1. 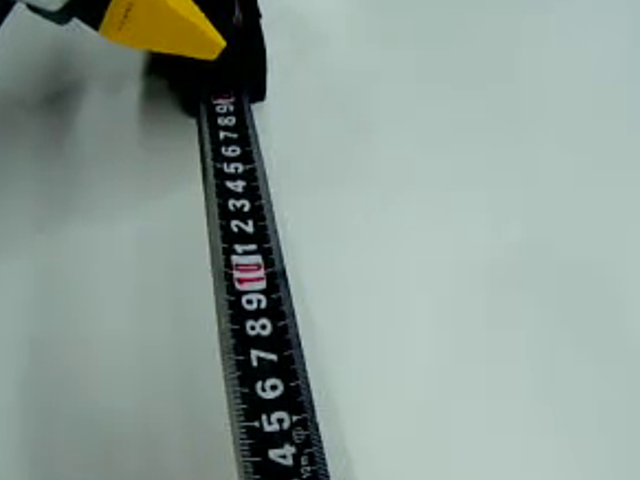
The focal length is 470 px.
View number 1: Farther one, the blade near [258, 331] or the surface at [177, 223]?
The surface at [177, 223].
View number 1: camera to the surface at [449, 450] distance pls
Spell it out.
Twelve centimetres.
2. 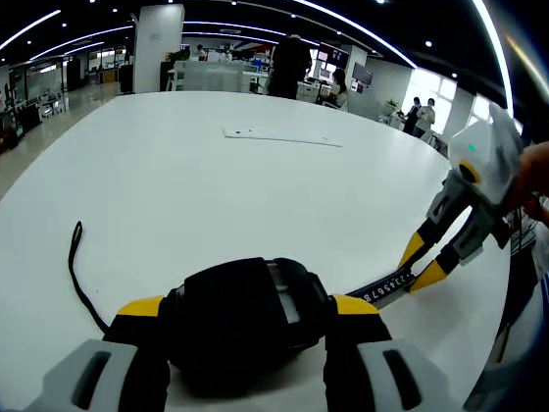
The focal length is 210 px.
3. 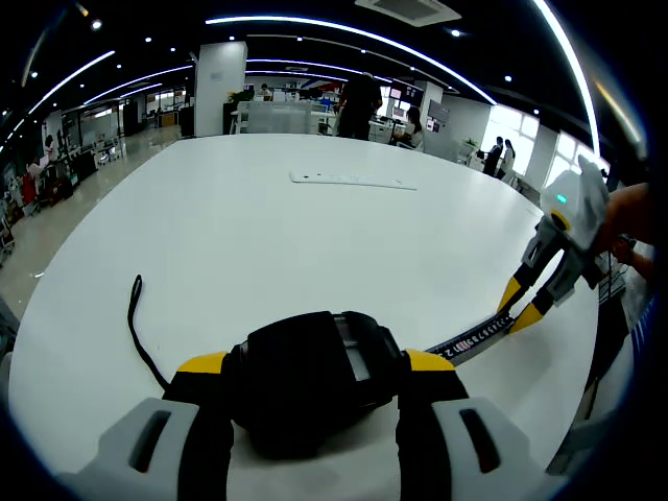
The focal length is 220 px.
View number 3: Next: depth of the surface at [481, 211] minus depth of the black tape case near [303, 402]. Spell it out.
Forty-three centimetres.
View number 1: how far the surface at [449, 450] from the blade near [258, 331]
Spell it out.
Seven centimetres.
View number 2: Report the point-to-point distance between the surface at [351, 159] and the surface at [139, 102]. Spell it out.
Seventy-one centimetres.
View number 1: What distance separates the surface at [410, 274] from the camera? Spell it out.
Sixteen centimetres.
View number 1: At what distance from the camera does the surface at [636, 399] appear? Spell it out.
Thirteen centimetres.
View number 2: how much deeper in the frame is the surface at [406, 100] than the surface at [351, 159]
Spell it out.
Four hundred twenty-seven centimetres.
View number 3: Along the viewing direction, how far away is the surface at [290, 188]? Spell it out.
Thirty-seven centimetres.
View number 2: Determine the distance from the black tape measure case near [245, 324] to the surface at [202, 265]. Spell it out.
Ten centimetres.
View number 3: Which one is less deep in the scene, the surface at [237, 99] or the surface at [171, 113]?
The surface at [237, 99].
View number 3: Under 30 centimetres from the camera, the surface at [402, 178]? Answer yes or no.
No.
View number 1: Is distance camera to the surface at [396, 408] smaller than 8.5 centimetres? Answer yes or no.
No.
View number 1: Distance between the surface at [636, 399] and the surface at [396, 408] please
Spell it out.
Nine centimetres.
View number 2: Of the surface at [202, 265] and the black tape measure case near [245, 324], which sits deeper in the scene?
The surface at [202, 265].
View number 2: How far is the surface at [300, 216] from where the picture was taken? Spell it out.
Twenty-four centimetres.
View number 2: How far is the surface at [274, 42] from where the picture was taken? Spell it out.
Four hundred eighty centimetres.
